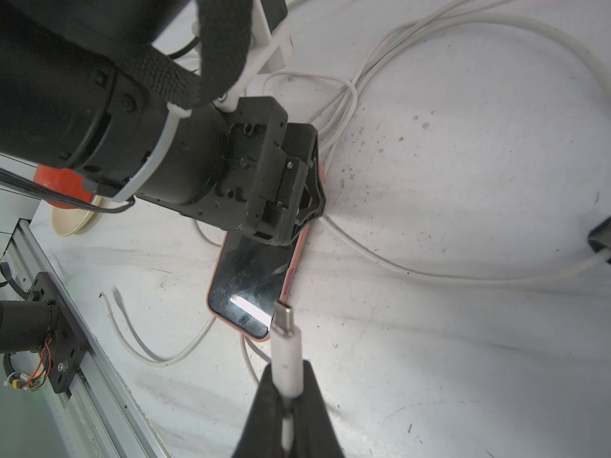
- Relative to the camera, is the surface at 181,401 nearer than the surface at 506,172? (yes/no)
- No.
- Compute the depth of the surface at 537,389 in camera coordinates. (Unit: mm)
- 147 millimetres.
- The surface at 320,339 — depth (mm)?
- 198 millimetres.
- From the camera's point of view, which is nearer: the surface at 112,347 or the surface at 490,105?
- The surface at 490,105.
- Find the distance between the surface at 445,232 and the camera. (Unit: mm)
- 182 millimetres.
